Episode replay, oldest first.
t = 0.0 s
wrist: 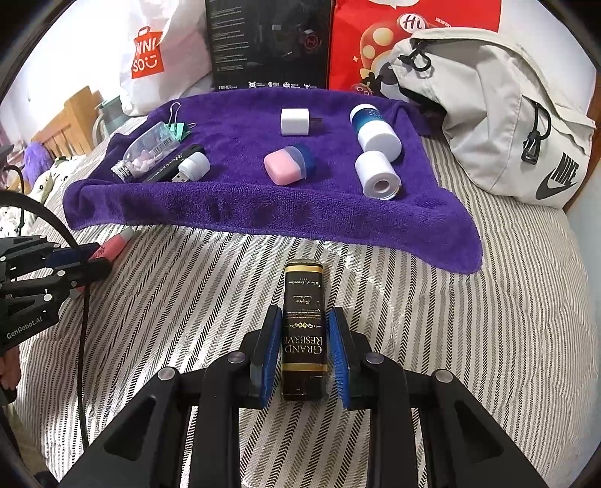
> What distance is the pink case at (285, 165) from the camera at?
17 centimeters
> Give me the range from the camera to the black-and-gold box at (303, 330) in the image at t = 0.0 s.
11 centimeters
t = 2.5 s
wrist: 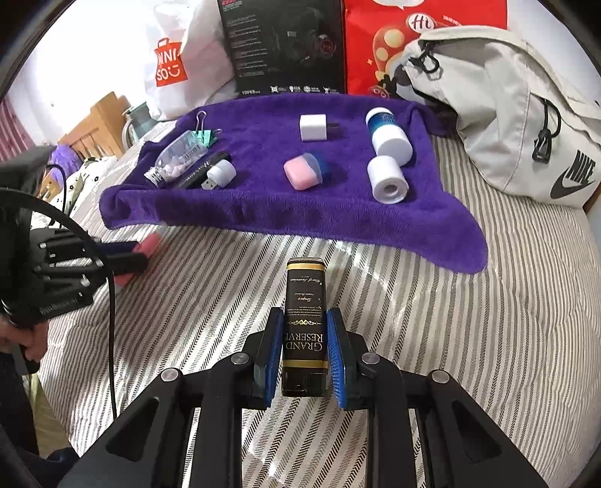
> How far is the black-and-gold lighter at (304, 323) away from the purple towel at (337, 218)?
7 centimeters
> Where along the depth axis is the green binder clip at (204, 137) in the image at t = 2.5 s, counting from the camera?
26 centimeters
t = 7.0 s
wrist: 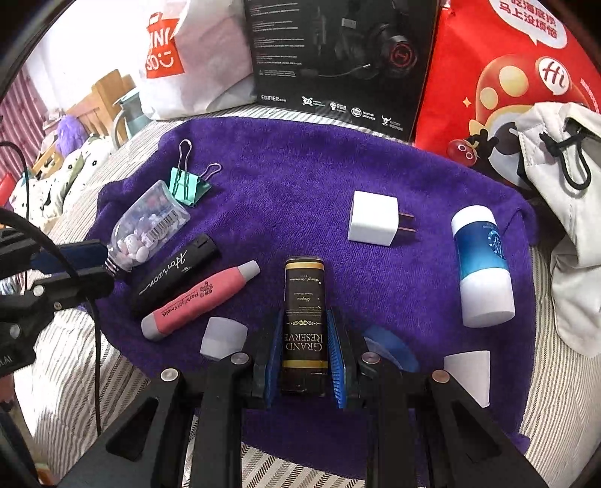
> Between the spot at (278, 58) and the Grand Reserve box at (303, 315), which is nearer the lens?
the Grand Reserve box at (303, 315)
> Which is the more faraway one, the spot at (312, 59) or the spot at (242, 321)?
the spot at (312, 59)
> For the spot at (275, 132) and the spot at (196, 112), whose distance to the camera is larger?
the spot at (196, 112)
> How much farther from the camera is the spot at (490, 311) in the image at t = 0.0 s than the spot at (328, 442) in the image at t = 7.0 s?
3 centimeters
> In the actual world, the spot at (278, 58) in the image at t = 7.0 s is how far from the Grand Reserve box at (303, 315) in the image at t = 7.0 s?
28 centimeters
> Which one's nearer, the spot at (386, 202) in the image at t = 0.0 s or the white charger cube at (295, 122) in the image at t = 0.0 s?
the spot at (386, 202) in the image at t = 0.0 s
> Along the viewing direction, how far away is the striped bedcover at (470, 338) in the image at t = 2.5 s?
12 centimeters
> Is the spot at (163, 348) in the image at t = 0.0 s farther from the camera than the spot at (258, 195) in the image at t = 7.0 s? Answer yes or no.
no
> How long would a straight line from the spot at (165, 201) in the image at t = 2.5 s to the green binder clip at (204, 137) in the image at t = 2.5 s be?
14 centimeters
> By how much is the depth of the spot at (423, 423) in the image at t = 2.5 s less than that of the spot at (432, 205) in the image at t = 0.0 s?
7 centimeters
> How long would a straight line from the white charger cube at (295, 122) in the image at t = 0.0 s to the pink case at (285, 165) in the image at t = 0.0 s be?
8 centimeters
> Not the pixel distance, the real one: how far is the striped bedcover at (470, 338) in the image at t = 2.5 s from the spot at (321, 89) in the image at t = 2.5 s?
39 centimeters
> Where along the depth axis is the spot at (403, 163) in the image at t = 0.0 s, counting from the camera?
19 centimeters
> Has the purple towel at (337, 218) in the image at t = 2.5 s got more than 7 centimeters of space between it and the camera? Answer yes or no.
yes
